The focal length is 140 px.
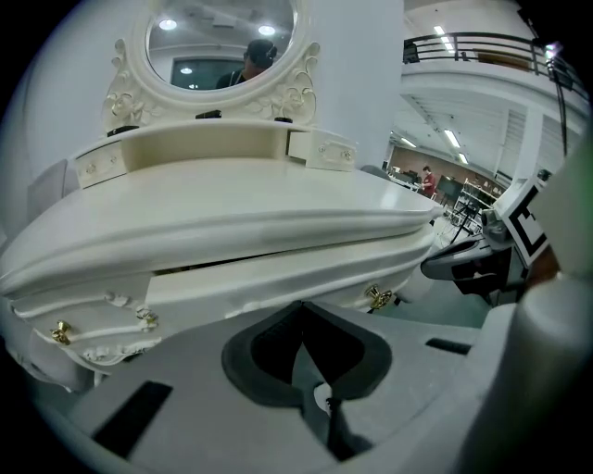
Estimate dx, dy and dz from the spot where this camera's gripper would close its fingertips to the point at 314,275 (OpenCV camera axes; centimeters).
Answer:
(0.4, -2.0, 0.0)

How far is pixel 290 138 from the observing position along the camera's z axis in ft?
1.00

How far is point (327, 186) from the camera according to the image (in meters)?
0.15

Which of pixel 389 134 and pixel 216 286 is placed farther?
pixel 389 134

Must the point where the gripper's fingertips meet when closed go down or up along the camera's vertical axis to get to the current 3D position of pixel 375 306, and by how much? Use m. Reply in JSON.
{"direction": "down", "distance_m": 0.033}

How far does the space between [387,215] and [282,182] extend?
0.11 m

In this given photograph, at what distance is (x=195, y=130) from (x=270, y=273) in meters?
0.35

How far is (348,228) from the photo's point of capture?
0.10m

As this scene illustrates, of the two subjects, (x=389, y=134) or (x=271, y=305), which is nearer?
(x=271, y=305)

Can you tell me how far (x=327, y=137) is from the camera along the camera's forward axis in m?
0.24

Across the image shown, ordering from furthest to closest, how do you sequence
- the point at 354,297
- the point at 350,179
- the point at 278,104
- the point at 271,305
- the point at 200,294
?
the point at 278,104 → the point at 350,179 → the point at 354,297 → the point at 271,305 → the point at 200,294

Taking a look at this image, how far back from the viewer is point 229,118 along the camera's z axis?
11.58 inches

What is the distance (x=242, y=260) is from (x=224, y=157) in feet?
1.13

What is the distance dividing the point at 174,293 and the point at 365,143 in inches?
30.54

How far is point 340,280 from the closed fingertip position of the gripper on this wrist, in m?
0.03

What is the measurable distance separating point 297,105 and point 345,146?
0.785 ft

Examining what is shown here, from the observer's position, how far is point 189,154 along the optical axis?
27.9cm

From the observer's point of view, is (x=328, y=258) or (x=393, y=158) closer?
(x=328, y=258)

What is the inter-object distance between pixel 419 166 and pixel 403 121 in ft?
6.62

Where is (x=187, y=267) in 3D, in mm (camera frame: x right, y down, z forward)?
(-78, 23, 81)

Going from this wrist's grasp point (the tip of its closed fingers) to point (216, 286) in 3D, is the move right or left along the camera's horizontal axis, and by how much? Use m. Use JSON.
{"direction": "left", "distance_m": 0.063}

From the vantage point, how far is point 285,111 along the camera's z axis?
1.121 feet

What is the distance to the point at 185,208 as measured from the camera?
2.83 inches

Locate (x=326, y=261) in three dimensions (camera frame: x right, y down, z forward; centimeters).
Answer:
(2.3, 2.3, 11.5)

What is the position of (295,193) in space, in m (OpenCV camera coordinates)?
(-0.004, -0.037, 0.125)

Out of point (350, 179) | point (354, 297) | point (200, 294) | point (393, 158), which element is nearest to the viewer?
point (200, 294)

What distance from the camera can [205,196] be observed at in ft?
0.35
